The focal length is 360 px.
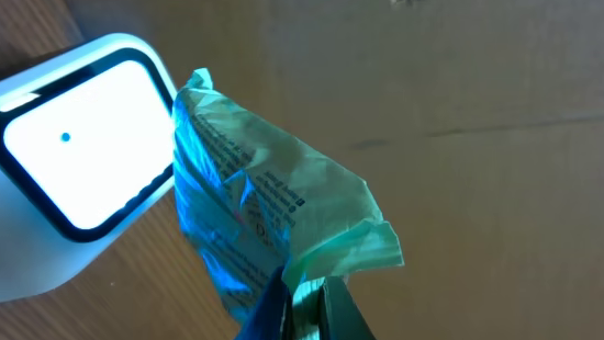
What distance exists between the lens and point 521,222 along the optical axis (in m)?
0.282

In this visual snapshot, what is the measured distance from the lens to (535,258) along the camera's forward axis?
0.297 metres

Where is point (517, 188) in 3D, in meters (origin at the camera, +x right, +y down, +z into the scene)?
(0.163, 0.014, 0.266)

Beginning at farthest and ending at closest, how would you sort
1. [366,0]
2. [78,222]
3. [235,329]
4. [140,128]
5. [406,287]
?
[235,329]
[406,287]
[366,0]
[140,128]
[78,222]

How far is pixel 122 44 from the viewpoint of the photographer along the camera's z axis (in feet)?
0.561

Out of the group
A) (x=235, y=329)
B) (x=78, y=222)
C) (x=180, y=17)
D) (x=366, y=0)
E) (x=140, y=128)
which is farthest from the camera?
(x=235, y=329)

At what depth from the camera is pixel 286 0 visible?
22.7 cm

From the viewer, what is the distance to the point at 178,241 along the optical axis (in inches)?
12.69

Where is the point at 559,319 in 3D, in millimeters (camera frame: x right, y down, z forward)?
(239, 139, 330)

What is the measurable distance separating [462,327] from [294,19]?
0.334m

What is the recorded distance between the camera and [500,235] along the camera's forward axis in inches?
11.50

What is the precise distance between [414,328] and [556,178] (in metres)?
0.212

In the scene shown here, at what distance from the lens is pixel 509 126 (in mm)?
242

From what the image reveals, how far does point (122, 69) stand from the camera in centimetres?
17.2

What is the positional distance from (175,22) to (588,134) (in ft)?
0.963

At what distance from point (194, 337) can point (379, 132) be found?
0.809 ft

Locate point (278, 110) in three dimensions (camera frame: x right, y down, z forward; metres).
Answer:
(-0.018, -0.046, 0.271)

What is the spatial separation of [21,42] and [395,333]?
409mm

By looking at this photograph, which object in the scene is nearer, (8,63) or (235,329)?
(8,63)

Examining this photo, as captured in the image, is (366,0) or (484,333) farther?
(484,333)

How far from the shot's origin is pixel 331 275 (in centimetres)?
8.6

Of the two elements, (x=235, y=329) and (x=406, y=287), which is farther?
(x=235, y=329)

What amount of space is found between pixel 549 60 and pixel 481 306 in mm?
235
